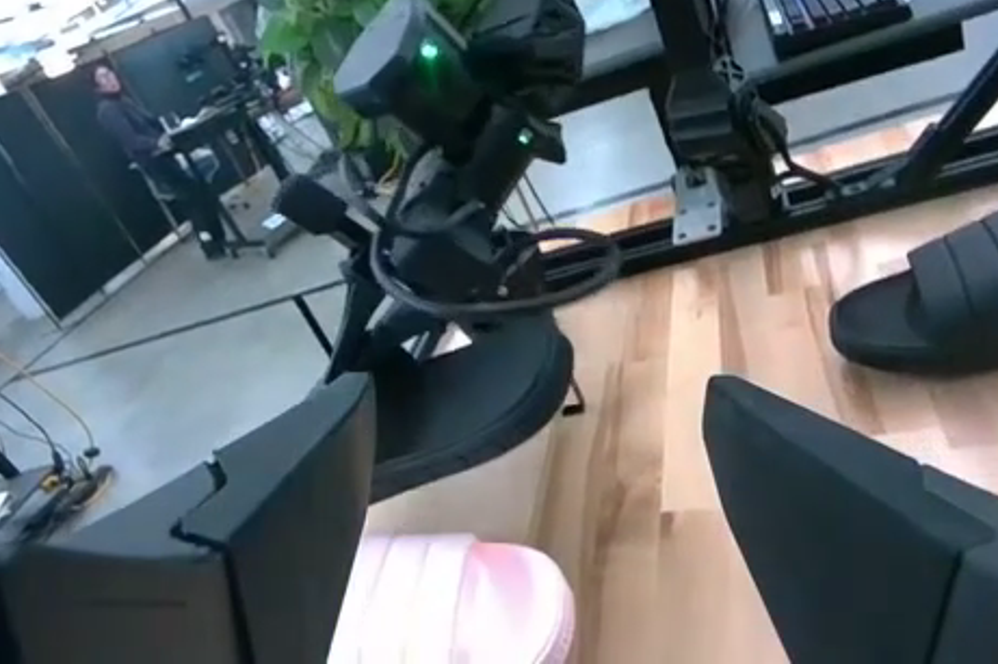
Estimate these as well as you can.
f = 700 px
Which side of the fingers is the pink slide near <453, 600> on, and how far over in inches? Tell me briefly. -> Around 0.9in to the left.
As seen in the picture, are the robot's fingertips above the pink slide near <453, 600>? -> Yes.
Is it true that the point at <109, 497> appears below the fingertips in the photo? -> Yes.
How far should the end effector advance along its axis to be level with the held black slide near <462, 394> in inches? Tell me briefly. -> 10.3in ahead.
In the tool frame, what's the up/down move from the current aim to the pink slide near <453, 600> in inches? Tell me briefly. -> 9.1in down relative to the gripper axis.
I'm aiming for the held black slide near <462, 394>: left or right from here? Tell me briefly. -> Looks like left.
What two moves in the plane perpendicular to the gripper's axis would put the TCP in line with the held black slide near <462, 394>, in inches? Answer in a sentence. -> Shift 0.8in to the left and 5.6in down.
